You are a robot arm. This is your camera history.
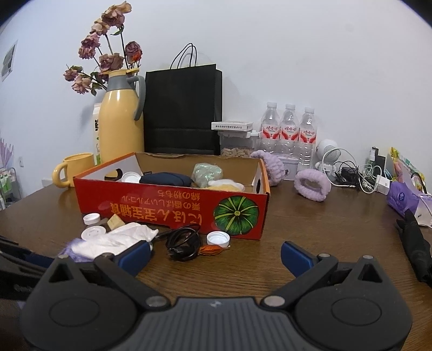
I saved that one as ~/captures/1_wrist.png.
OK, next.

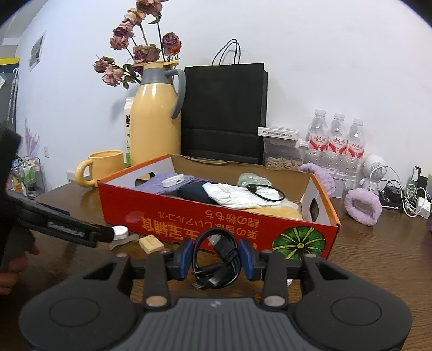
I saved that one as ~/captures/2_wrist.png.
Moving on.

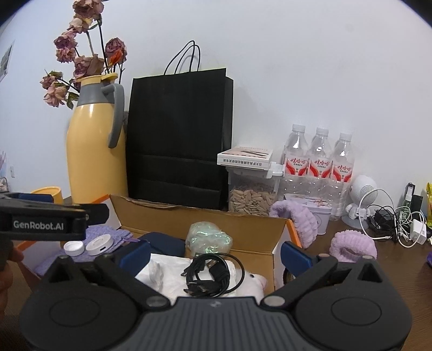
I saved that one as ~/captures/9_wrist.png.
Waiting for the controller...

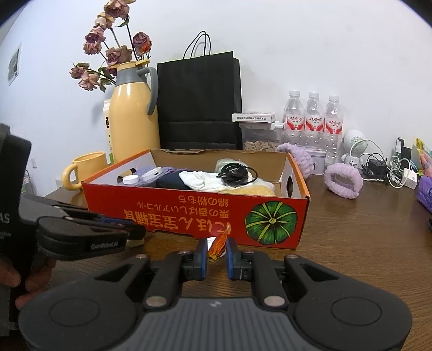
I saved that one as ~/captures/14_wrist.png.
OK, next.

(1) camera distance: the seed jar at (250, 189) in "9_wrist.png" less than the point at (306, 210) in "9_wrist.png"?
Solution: nope
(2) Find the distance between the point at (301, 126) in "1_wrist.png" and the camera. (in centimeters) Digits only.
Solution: 57.8
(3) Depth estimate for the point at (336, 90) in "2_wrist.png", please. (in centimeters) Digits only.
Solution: 47.2
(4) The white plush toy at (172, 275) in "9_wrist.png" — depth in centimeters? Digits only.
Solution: 17.7
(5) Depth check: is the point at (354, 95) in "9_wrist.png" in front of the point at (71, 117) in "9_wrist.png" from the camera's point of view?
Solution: yep
